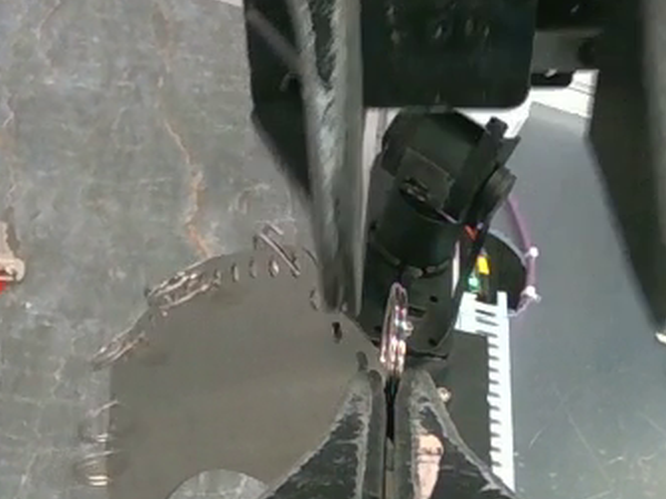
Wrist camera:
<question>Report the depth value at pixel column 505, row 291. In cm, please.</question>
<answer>66.5 centimeters</answer>
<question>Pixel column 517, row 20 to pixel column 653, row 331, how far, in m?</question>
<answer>0.557 meters</answer>
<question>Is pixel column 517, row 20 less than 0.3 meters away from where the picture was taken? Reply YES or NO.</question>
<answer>YES</answer>
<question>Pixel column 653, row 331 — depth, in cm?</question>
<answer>67.9 centimeters</answer>
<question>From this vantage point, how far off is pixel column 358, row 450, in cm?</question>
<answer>10.5 centimeters</answer>
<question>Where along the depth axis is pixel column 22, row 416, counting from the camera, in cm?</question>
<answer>50.0 centimeters</answer>
